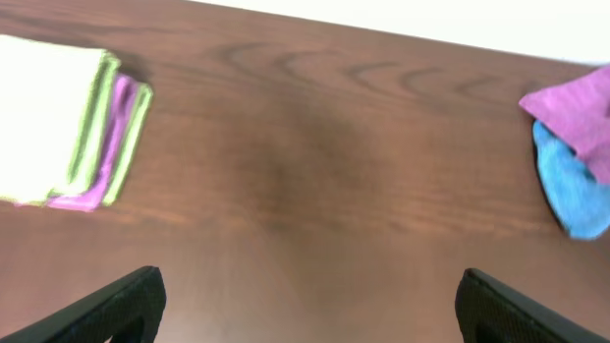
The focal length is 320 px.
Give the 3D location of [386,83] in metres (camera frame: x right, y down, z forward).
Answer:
(0.131, -0.142, 0.512)

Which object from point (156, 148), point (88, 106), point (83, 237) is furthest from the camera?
point (156, 148)

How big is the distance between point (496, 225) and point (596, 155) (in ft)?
0.700

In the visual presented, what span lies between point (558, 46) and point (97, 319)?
2.661 feet

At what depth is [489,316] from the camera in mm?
78

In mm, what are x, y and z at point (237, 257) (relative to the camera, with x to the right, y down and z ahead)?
(-78, 99, 367)

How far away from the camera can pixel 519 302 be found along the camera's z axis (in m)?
0.071

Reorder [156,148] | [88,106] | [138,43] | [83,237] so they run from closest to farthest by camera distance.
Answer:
1. [88,106]
2. [83,237]
3. [156,148]
4. [138,43]

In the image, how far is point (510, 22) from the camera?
1.834 feet

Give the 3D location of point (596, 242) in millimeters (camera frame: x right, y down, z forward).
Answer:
(447, 108, 479)

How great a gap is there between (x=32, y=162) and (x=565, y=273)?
0.658 metres

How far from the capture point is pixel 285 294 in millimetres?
363

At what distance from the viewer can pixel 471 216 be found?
0.451 m

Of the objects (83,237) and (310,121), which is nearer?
(83,237)

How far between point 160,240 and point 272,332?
0.526 ft

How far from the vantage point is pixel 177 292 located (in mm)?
341

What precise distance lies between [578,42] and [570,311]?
0.499 meters

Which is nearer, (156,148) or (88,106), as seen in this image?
(88,106)

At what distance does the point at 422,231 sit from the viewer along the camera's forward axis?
0.427 meters

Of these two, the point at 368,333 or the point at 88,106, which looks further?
the point at 368,333

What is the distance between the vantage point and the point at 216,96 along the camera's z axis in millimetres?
440

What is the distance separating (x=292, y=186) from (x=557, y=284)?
0.395m

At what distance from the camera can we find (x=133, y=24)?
1.500 feet
